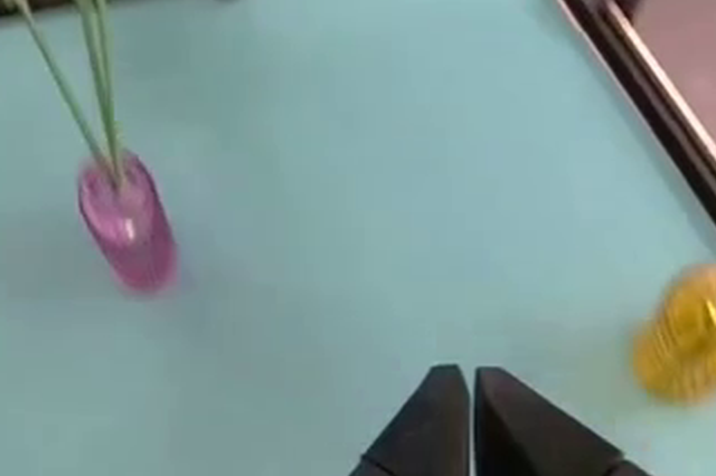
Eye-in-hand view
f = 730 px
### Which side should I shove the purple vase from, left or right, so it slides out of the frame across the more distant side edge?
left

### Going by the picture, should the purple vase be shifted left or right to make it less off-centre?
right

